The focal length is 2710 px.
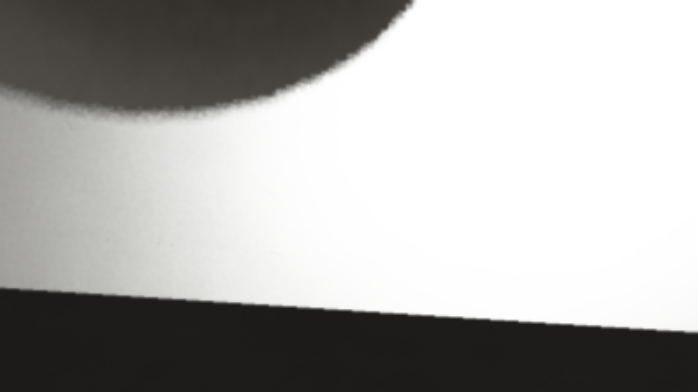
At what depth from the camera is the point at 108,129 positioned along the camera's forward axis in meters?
0.470

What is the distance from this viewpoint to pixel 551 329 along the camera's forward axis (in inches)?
19.05

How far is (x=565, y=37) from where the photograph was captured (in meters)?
0.513

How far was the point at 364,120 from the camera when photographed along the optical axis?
19.25 inches

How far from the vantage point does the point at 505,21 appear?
1.674 feet
